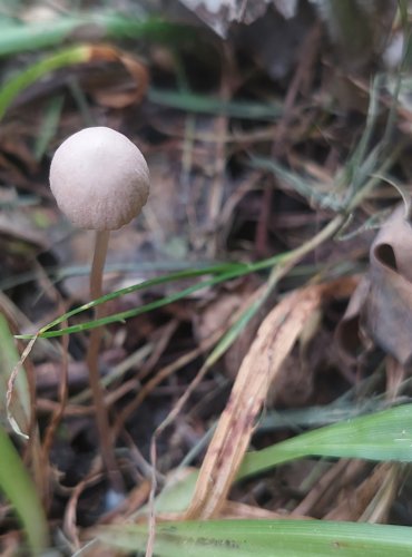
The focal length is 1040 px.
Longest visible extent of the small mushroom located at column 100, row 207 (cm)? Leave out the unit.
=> 4.7
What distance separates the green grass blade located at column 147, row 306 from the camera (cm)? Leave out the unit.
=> 15.5
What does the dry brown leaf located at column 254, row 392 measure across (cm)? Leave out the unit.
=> 0.5
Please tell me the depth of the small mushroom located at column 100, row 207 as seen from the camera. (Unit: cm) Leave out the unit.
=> 13.8
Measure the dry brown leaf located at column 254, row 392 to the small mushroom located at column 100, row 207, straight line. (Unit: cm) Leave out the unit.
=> 4.1
